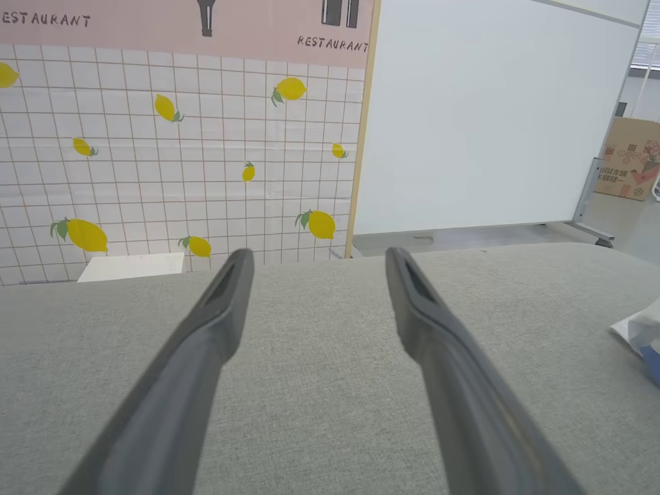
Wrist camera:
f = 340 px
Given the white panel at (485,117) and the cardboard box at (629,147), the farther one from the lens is the cardboard box.
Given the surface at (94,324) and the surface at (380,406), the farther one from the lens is the surface at (94,324).
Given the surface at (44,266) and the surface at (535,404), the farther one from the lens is the surface at (44,266).
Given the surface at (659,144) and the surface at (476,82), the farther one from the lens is the surface at (659,144).
